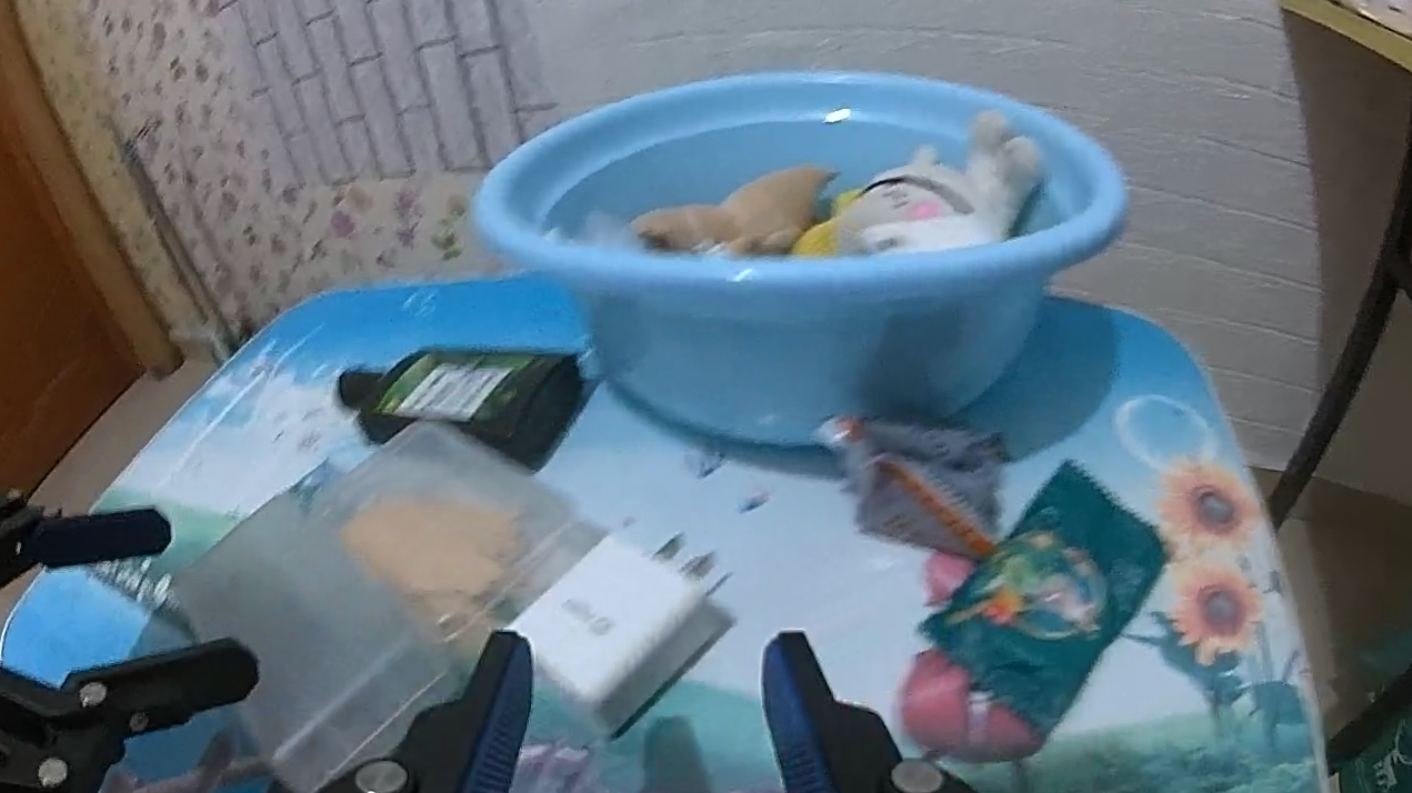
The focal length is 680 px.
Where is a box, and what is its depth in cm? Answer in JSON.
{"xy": [390, 598], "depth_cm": 19.5}
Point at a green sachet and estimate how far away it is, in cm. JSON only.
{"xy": [1043, 598], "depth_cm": 17.2}
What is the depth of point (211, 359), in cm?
169.2
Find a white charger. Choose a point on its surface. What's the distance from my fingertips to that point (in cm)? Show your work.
Where the fingertips would meet: pixel (653, 658), depth ≈ 12.9 cm
White charger: pixel (627, 623), depth ≈ 17.6 cm
Forward = object depth − fingertip depth = 17.6 − 12.9 = 4.7 cm
Right of the fingertips ≈ -0.7 cm
Down from the fingertips ≈ 0.4 cm
Total distance = √(forward² + right² + down²) = √(4.7² + (-0.7)² + 0.4²) = 4.8 cm
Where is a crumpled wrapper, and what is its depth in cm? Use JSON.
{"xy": [924, 490], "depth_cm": 19.1}
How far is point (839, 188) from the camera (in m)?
0.331
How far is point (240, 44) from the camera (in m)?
0.882
